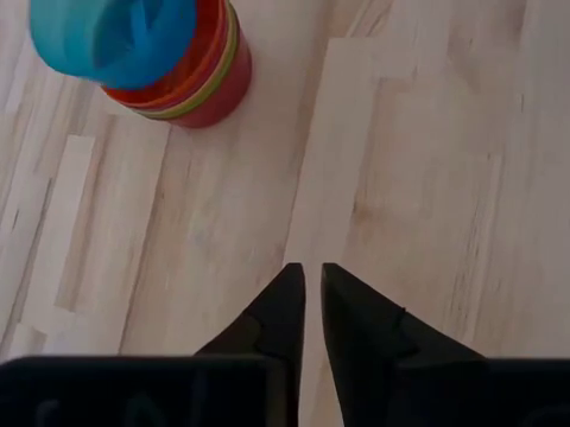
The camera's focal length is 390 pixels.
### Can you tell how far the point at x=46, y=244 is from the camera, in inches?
Approx. 15.5 inches.

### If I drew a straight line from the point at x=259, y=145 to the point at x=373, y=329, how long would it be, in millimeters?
Approx. 275 millimeters.

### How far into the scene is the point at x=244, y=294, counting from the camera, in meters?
Approx. 0.311 meters.

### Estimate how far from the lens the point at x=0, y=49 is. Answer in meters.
Approx. 0.474 meters.

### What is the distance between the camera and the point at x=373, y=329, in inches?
Approx. 2.6 inches.

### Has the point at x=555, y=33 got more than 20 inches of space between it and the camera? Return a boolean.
False

